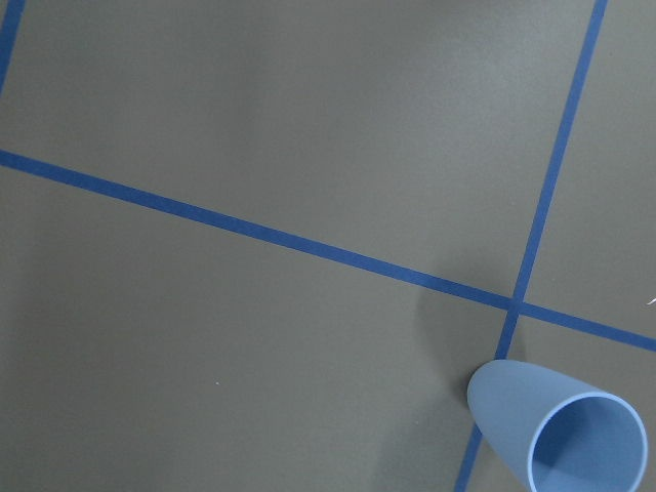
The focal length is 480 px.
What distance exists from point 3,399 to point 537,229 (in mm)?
411

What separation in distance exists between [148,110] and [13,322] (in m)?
0.172

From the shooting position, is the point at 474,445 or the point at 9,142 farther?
the point at 474,445

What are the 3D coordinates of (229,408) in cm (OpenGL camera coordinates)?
(-7.3, -11.7, -35.1)

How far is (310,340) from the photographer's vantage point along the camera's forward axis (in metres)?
0.356

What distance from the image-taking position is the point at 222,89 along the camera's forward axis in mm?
335

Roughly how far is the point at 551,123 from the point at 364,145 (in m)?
0.151

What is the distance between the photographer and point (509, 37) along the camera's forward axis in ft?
1.191

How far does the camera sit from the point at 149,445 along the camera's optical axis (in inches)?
13.54

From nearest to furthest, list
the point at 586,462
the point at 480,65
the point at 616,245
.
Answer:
the point at 586,462 → the point at 480,65 → the point at 616,245

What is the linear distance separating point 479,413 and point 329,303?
13.4 centimetres

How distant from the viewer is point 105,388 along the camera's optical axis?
0.337m

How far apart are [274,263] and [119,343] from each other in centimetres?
12.2

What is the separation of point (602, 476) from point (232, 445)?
0.250 meters

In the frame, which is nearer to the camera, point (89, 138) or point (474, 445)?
point (89, 138)

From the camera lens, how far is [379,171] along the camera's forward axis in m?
0.355

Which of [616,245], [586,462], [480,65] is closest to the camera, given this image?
[586,462]

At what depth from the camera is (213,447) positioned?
0.351 metres

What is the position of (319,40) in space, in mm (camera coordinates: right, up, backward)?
(-7, 150, -342)

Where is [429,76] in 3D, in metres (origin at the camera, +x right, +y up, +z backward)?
(0.076, 0.129, -0.356)

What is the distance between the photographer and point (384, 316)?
363 millimetres

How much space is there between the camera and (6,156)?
31.7 centimetres

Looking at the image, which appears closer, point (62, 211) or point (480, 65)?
point (62, 211)
